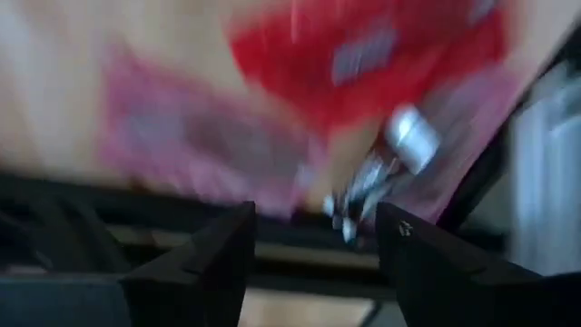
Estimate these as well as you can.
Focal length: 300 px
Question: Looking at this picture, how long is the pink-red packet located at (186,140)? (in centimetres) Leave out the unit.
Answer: 11.8

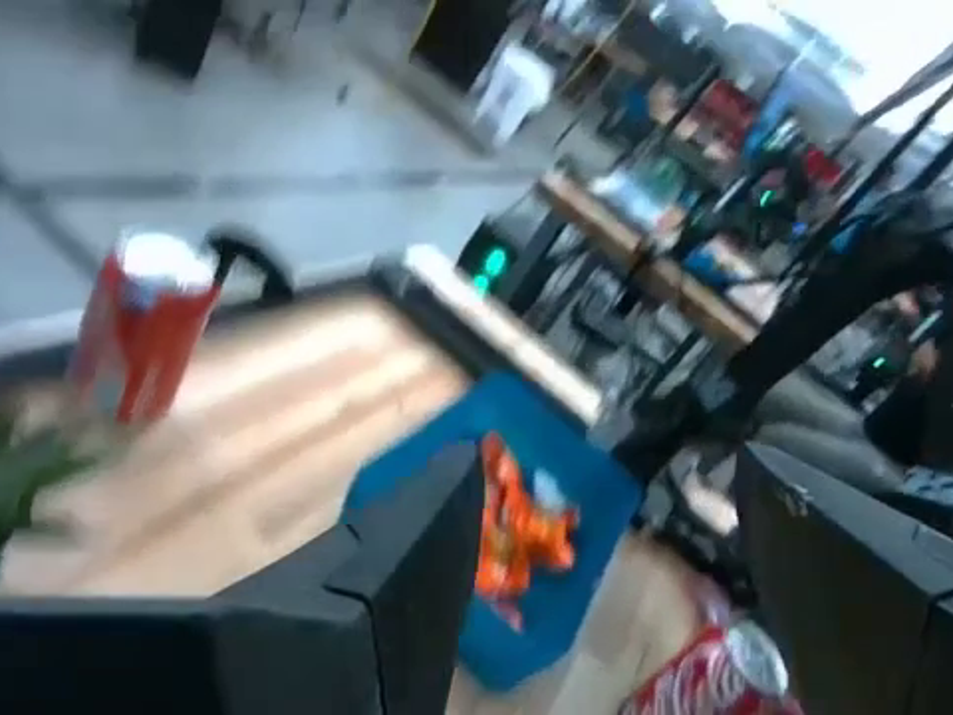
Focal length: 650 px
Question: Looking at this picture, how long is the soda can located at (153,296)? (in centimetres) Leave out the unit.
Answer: 12.2

